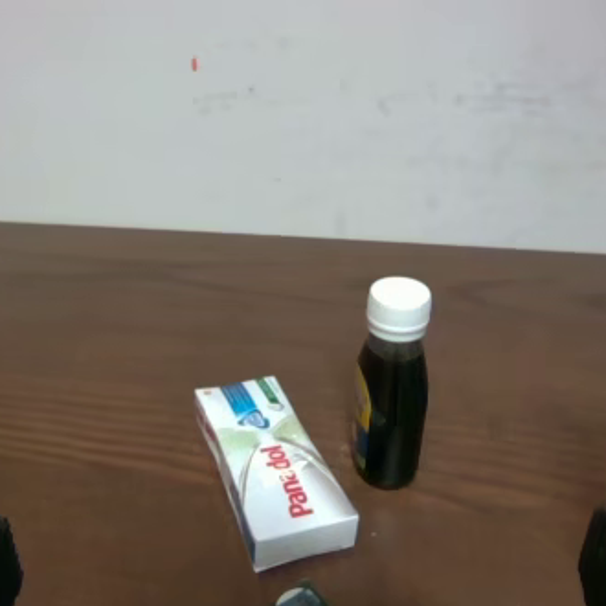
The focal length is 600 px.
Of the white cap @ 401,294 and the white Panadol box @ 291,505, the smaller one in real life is the white cap.
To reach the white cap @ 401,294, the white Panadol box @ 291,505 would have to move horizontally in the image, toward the right.
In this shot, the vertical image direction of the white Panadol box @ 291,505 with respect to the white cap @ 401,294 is down.
